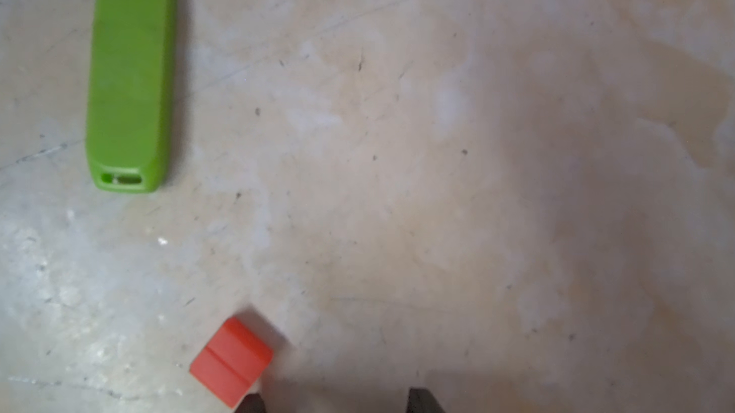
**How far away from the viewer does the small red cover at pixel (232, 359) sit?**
9.3 centimeters.

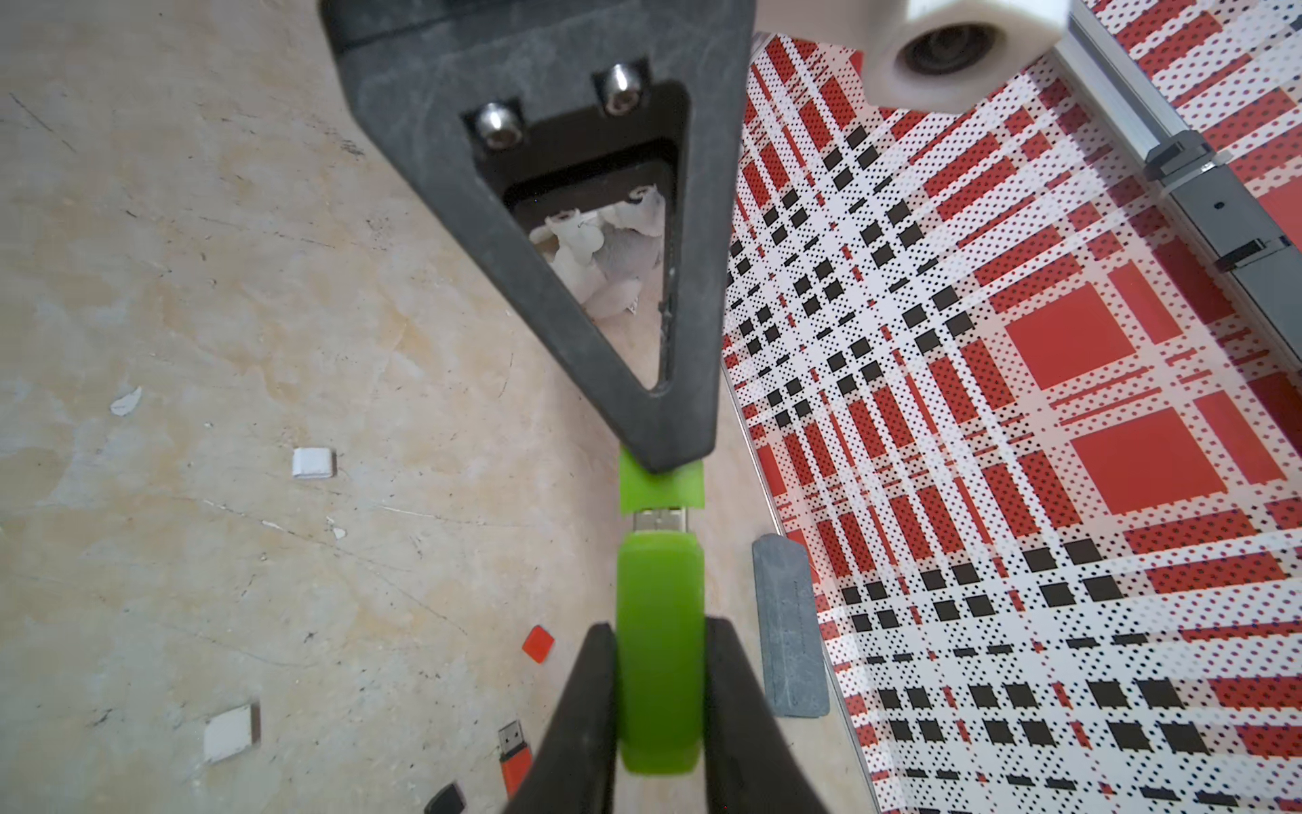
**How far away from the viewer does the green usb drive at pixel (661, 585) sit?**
9.1 centimeters.

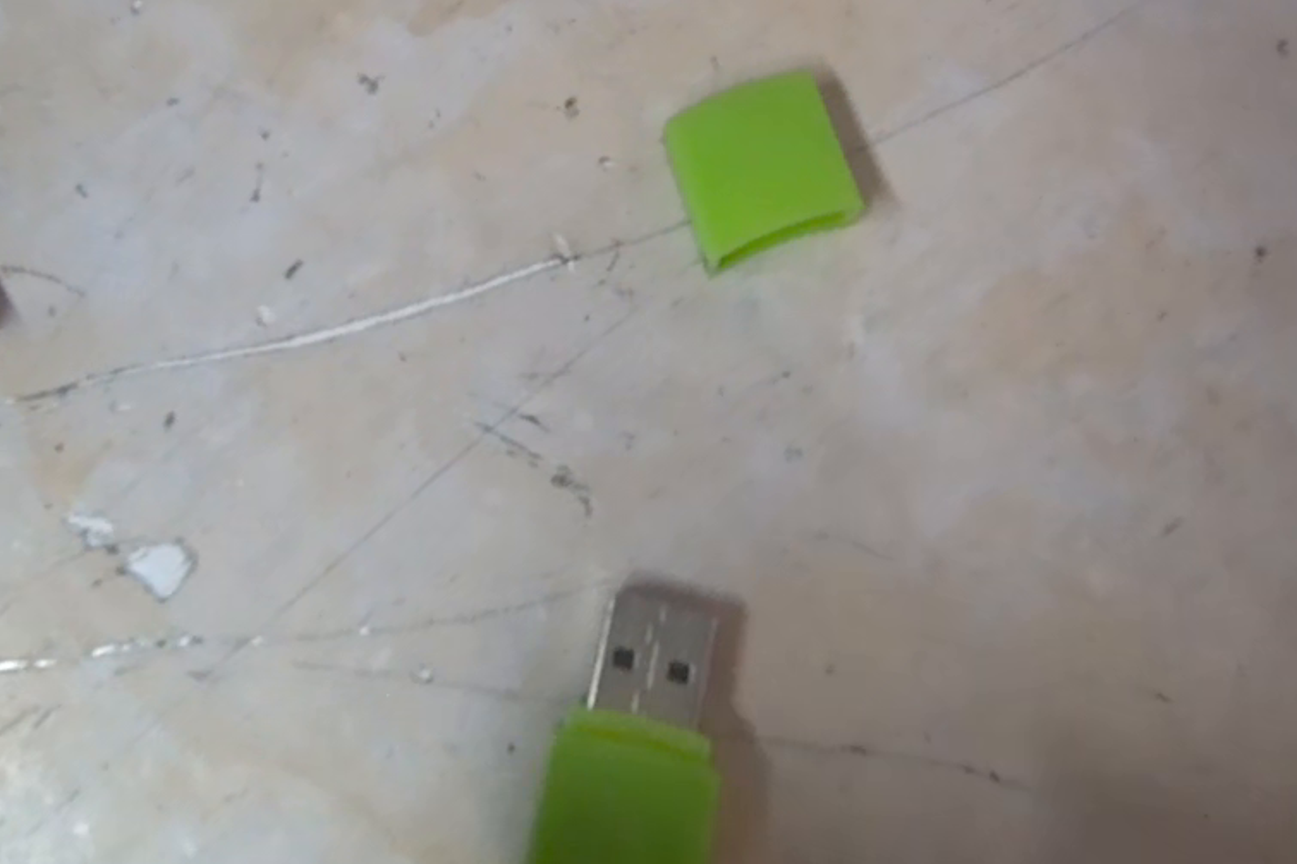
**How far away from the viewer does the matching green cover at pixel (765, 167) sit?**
13.1 centimeters.

